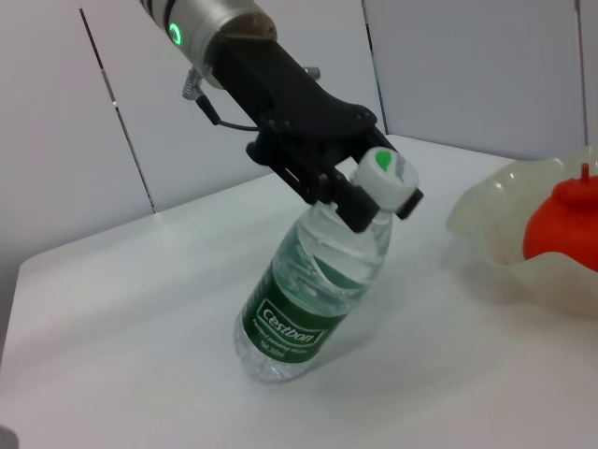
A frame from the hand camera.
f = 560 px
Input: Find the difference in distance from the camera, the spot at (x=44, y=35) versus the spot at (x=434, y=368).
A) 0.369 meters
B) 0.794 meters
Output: A
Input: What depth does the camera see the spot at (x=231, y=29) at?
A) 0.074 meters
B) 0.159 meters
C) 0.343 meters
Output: C
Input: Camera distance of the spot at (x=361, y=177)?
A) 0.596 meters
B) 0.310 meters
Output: B
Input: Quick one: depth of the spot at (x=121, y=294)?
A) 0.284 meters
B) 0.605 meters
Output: B
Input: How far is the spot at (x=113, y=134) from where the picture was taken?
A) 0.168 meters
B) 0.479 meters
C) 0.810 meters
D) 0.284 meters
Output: C
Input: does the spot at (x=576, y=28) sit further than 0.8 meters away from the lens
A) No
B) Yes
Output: A
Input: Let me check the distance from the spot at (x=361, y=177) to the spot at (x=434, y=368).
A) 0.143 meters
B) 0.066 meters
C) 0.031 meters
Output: A
